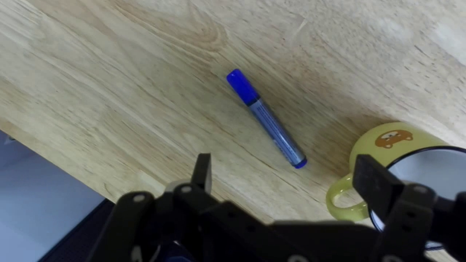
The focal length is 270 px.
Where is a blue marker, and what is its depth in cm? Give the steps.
Pixel: (268, 119)
Edges: (231, 71), (303, 166)
Apparent size = sqrt((303 - 231)^2 + (166 - 71)^2) = 119 px
True size ≈ 12.7 cm
Depth = focal length * true size / apparent size = 270 * 12.7 / 119 = 28.8 cm
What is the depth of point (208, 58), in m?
0.285
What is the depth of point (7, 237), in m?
0.754
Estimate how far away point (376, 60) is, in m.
0.263
